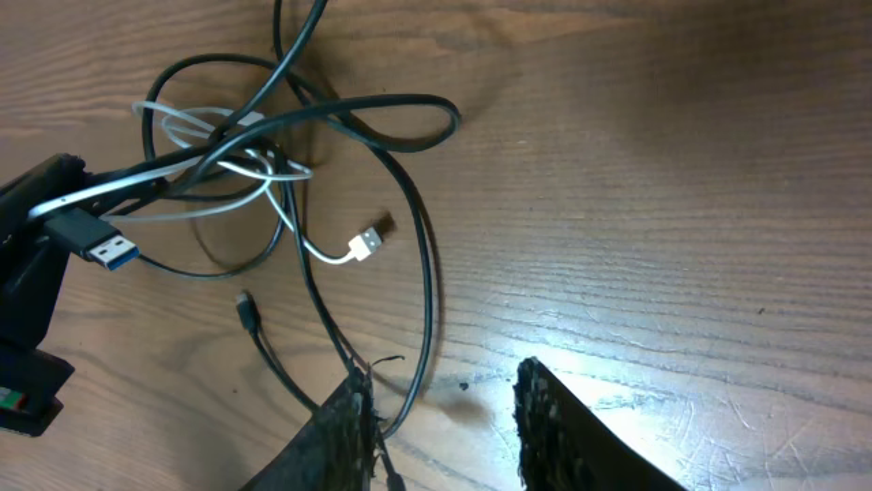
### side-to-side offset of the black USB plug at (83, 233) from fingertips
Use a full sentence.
Taken left-right from the claw, the black USB plug at (83, 233) is located 14.3 cm to the left.

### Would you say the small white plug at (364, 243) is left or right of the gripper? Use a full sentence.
Aligning the TCP with the small white plug at (364, 243) requires a shift to the left.

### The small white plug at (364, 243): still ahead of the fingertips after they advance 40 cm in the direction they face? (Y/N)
N.

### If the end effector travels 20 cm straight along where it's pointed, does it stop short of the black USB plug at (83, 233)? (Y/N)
N.

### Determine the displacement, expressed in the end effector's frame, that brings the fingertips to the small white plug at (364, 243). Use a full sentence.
Using the gripper's own axes, the move from the fingertips to the small white plug at (364, 243) is 4.3 cm to the left, 4.2 cm down and 17.7 cm forward.

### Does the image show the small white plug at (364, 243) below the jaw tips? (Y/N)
N.

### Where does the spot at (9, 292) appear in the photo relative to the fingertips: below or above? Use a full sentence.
The spot at (9, 292) appears above the fingertips in the photo.

